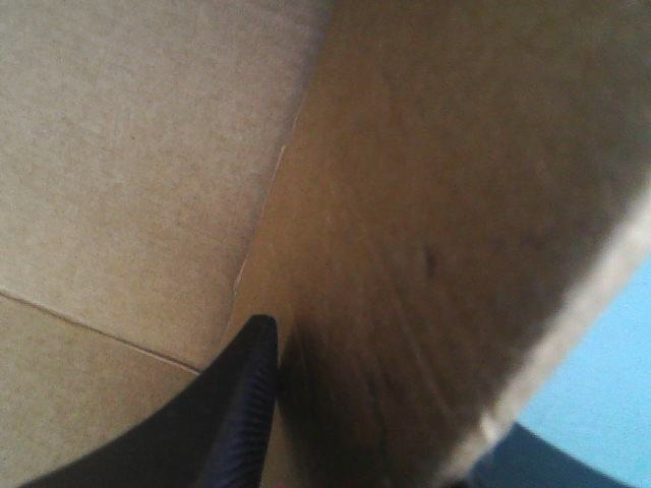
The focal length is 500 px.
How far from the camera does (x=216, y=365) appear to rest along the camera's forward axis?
93 mm

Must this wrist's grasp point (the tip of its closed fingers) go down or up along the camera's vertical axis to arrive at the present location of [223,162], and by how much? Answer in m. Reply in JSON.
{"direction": "up", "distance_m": 0.056}

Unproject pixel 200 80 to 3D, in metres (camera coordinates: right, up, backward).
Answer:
(-0.050, 0.057, -0.204)

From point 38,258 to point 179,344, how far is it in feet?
0.228

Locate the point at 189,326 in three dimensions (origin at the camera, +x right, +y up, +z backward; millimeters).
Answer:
(-55, -44, -208)

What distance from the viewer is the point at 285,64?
0.201m

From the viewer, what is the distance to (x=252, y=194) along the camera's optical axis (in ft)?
0.666

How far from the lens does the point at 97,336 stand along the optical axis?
0.211 meters

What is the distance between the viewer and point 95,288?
0.689ft

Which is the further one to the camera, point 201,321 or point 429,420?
point 201,321

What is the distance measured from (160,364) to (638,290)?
0.195 meters

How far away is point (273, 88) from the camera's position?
0.661 ft

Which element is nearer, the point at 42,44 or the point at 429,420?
the point at 429,420

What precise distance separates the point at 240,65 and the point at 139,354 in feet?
0.412

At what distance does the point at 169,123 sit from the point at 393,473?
0.552 ft

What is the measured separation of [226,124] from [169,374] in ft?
0.347

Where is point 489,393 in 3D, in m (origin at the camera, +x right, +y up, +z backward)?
(0.021, -0.022, -0.064)

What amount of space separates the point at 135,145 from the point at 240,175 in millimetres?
45

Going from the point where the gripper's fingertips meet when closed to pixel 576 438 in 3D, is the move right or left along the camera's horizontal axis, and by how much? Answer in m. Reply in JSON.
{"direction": "right", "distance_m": 0.100}

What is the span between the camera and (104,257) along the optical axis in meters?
0.209

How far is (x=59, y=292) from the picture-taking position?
0.694 ft

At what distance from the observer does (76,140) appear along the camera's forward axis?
0.209m

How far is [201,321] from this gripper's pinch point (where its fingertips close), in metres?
0.100

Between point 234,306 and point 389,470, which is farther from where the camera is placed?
point 234,306

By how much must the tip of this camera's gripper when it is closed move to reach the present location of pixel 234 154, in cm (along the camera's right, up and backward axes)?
(-3.8, 5.9, -8.1)
